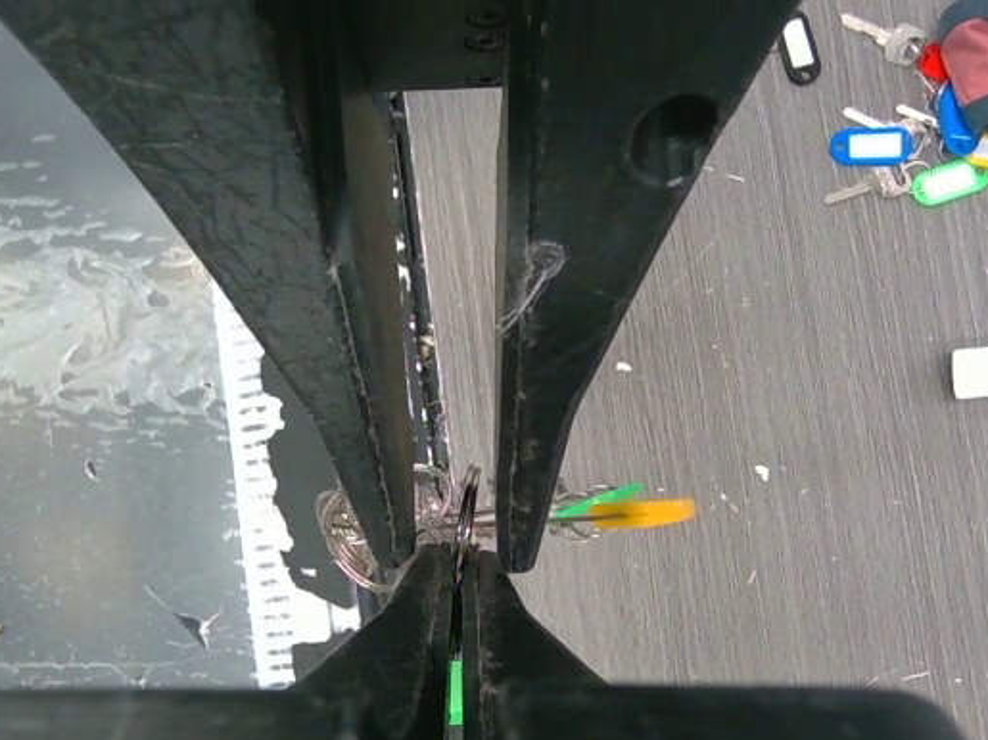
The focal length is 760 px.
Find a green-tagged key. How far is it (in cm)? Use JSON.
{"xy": [954, 181], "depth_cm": 45.4}
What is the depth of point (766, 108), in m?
0.466
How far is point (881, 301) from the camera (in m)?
0.458
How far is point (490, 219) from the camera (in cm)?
47.5
